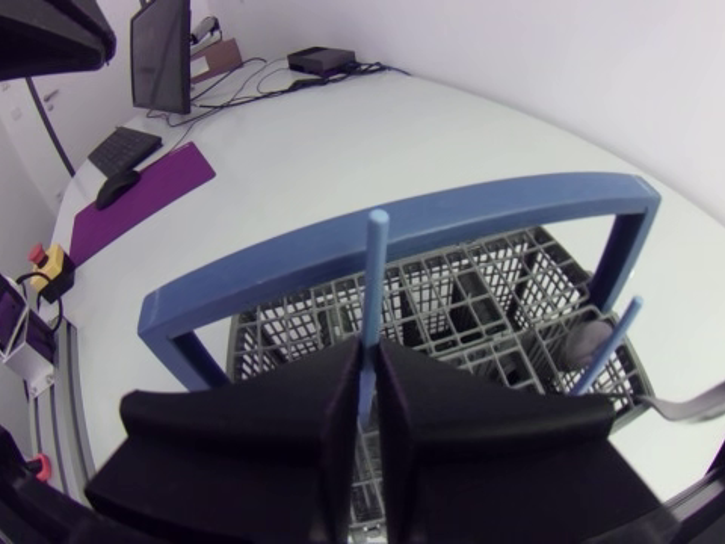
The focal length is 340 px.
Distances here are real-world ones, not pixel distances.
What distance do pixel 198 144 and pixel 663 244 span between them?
906mm

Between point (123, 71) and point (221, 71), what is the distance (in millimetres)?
795

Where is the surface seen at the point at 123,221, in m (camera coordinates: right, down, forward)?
(-0.454, -0.089, 0.531)

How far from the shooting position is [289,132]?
2.109 feet

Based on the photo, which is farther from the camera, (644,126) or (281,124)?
(281,124)

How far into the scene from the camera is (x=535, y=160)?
47.3 centimetres

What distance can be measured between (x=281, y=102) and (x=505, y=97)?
21.34 inches

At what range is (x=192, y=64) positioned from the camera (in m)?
1.616

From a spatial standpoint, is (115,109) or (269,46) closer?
(269,46)

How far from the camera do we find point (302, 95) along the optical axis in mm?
791

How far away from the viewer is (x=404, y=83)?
2.476 feet

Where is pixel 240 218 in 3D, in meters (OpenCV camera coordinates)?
(-0.176, -0.076, 0.472)

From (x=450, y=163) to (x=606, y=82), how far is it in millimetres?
332

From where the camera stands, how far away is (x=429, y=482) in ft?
0.130

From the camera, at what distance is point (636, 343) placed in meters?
0.258

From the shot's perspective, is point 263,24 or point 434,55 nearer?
point 434,55

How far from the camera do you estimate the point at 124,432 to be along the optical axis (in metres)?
0.271

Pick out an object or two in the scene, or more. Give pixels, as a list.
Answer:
- pale blue utensil handle (376, 287)
